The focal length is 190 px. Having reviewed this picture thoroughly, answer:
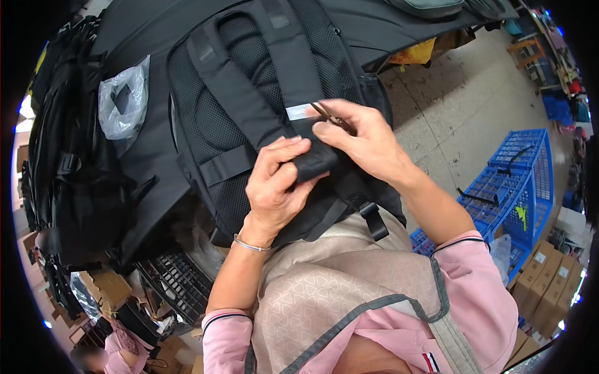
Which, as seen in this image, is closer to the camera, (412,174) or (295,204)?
(412,174)

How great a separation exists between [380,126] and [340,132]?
47 mm

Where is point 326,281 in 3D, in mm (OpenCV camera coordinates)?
(23, 111, 198)

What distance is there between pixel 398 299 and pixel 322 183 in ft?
0.697

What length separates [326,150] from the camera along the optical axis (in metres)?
0.220

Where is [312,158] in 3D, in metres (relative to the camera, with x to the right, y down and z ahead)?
(0.007, -0.028, 0.213)

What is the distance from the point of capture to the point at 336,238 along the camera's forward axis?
338 millimetres

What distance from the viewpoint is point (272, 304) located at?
20.5 cm

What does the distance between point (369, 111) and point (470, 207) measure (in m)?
1.331

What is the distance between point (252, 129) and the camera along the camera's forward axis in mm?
255

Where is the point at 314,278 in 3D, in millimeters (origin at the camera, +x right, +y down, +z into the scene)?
(9, 111, 207)

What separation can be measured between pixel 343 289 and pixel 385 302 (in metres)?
0.051

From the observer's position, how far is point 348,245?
12.78 inches

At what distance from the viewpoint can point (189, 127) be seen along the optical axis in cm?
25.4

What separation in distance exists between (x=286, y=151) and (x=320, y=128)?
47 millimetres

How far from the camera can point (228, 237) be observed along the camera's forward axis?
29.3 cm

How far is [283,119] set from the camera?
11.28 inches

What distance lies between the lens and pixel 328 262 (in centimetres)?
28.2

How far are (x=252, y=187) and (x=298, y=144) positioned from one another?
7.2 centimetres
